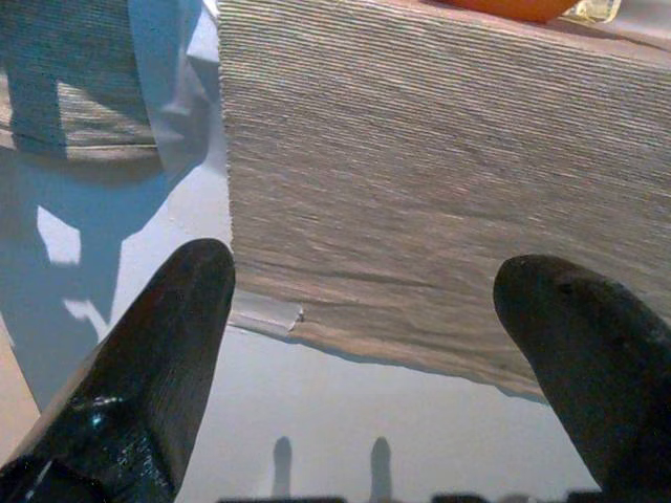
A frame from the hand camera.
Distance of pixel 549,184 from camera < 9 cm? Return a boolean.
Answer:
False
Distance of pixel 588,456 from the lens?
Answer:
7.6 cm.
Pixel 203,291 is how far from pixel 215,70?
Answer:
13.5 cm.
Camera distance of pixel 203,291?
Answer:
7.9 cm.
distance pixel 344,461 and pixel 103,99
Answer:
34.5 cm.
